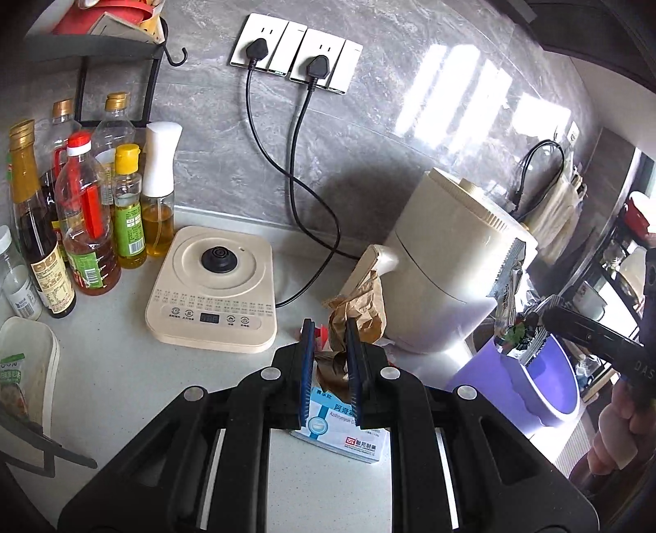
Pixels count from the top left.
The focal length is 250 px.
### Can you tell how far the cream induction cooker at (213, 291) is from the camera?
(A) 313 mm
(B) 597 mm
A

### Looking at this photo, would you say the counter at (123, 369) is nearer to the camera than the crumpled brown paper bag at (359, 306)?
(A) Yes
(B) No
B

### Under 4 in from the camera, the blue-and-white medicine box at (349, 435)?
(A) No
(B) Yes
A

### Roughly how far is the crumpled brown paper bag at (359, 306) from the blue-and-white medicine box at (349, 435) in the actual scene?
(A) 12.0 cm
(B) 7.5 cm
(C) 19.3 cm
C

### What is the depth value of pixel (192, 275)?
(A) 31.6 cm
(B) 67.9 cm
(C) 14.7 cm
A

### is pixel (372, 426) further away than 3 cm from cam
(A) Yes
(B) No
A

